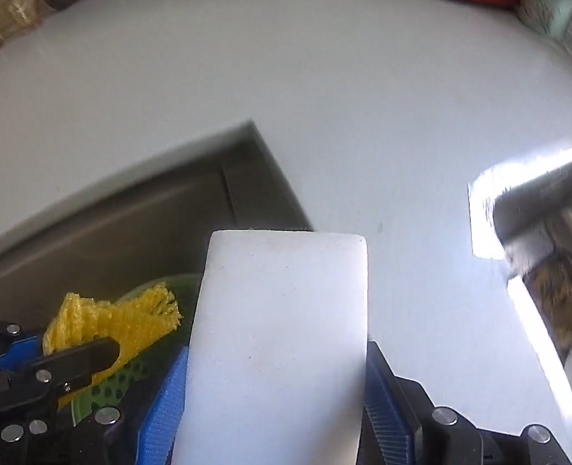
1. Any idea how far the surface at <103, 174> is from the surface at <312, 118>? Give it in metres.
About 0.154 m.
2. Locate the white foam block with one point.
<275, 371>
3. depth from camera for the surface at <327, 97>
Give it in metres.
About 0.247 m.
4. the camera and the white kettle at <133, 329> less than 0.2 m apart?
White kettle not found.
